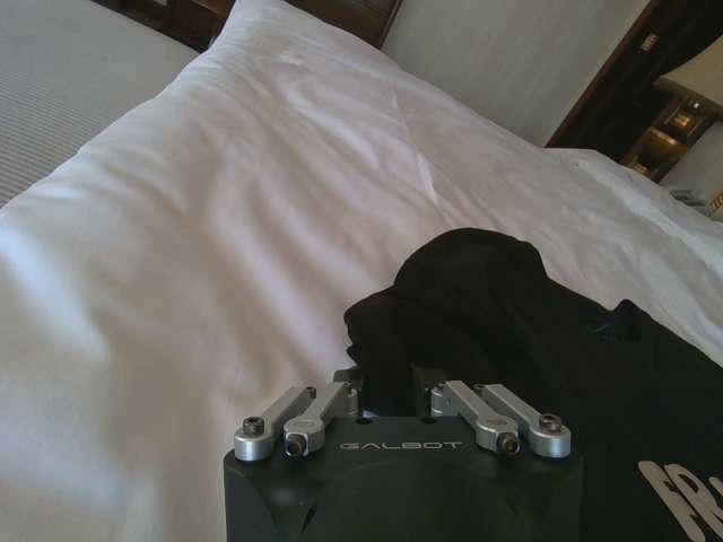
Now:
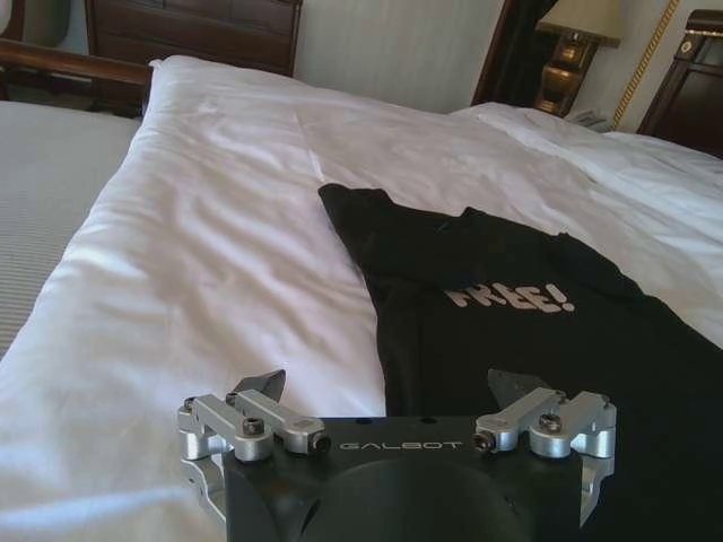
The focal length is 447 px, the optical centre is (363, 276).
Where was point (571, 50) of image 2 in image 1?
[686, 117]
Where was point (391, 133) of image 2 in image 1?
[502, 156]
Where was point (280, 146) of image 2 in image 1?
[377, 133]
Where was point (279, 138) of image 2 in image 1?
[376, 122]
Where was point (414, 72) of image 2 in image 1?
[499, 93]
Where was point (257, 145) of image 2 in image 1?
[346, 122]
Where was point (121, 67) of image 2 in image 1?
out of view
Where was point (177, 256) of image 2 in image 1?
[192, 300]
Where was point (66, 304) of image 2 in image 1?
out of view
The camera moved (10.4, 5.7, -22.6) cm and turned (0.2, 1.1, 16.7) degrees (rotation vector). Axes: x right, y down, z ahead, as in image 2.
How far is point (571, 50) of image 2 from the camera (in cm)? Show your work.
Match in image 1: (686, 117)
Lens distortion: small
With the camera's turn undone = (686, 117) rotated by (-0.2, -1.1, -16.7) degrees = (615, 37)
Disparity in x = 615 − 571 = 44 px
Pixels from centre = 615 − 363 = 252 px
Depth = (focal length × move right − pixels from centre × move ahead) / disparity = (447 × 10.4 − 252 × (-22.6)) / 44 = (4648.8 − (-5695.2)) / 44 = 10344 / 44 = 235.1 cm
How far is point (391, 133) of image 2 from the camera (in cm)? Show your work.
Match in image 1: (502, 156)
Lens distortion: small
With the camera's turn undone = (502, 156) rotated by (-0.2, -1.1, -16.7) degrees = (453, 125)
Disparity in x = 453 − 391 = 62 px
Pixels from centre = 453 − 363 = 90 px
Depth = (focal length × move right − pixels from centre × move ahead) / disparity = (447 × 10.4 − 90 × (-22.6)) / 62 = (4648.8 − (-2034)) / 62 = 6682.8 / 62 = 107.8 cm
